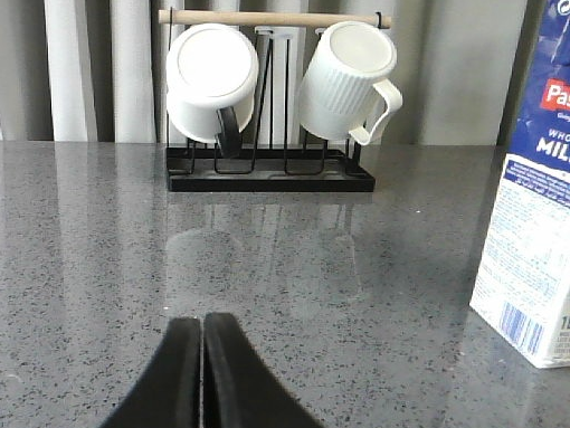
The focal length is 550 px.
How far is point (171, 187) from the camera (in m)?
0.57
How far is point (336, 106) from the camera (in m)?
0.55
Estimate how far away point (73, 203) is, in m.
0.53
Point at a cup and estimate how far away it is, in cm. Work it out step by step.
Pixel: (352, 60)
Endpoints: (331, 140), (378, 29)
Size in the image = sqrt((378 - 331)^2 + (140 - 29)^2) = 121 px
Real size: about 11.7 cm
Distance from the camera = focal length * real size / size in the image = 550 * 11.7 / 121 = 53.2 cm
